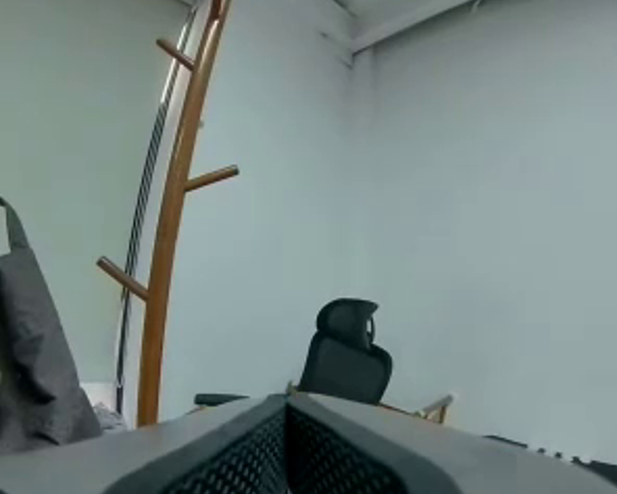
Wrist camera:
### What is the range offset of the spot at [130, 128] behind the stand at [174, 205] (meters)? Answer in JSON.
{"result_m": 0.85}

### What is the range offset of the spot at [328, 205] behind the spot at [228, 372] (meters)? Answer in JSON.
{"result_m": 0.47}

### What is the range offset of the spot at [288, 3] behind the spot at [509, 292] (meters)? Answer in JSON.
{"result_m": 0.41}

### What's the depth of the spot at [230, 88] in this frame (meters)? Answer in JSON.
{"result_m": 1.39}

